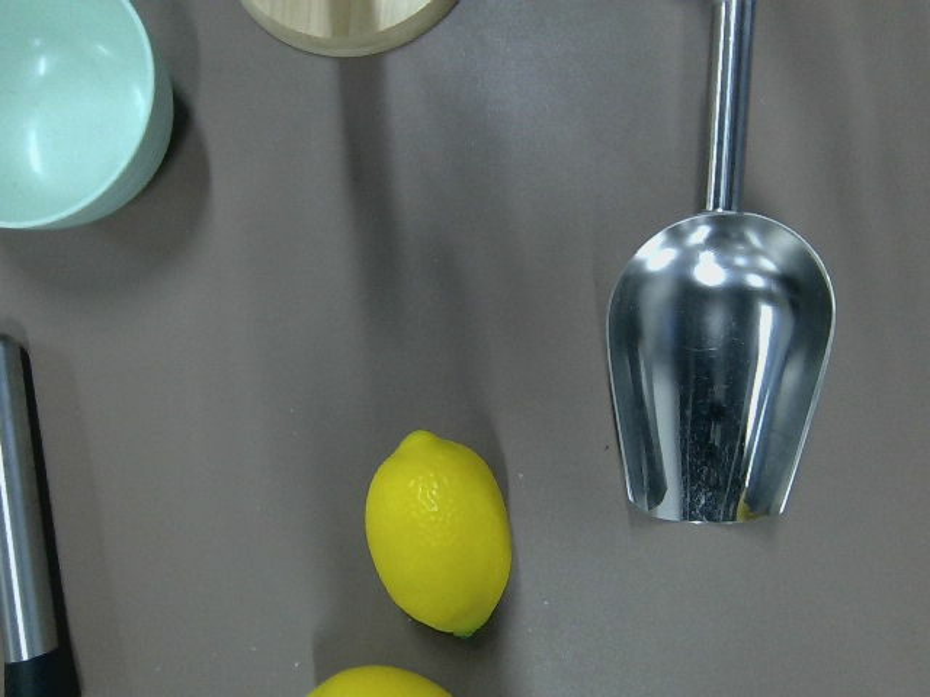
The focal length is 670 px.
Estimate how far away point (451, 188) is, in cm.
35.8
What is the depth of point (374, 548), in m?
0.301
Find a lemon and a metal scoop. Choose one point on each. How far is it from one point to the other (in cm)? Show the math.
Lemon: at (438, 530), depth ≈ 28.6 cm
Metal scoop: at (724, 376), depth ≈ 30.6 cm
Offset across the image ≈ 14.5 cm
Depth offset = 30.6 − 28.6 = 2.0 cm
Straight-line distance = √(offset across the image² + depth offset²) = √(14.5² + 2.0²) = 14.6 cm
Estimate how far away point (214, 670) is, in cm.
35.9
